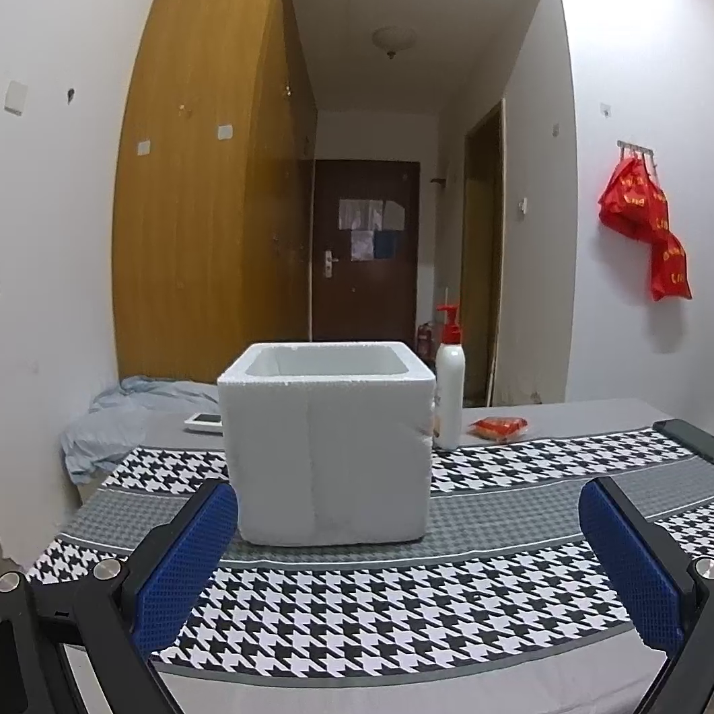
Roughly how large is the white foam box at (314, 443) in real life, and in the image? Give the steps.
Real span: about 17.2 cm
Edge pixels: (224, 445), (430, 442)
Apparent span = sqrt((430 - 224)^2 + (445 - 442)^2) = 206 px
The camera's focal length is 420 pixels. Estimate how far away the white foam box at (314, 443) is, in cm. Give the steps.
Distance from the camera = focal length * real span / apparent span = 420 * 17.2 / 206 = 35.1 cm
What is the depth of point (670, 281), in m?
1.46
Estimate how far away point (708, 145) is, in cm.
144.0
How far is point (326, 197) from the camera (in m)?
3.76
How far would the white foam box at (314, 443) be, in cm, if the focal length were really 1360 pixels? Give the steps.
Distance from the camera = focal length * real span / apparent span = 1360 * 17.2 / 206 = 113.6 cm
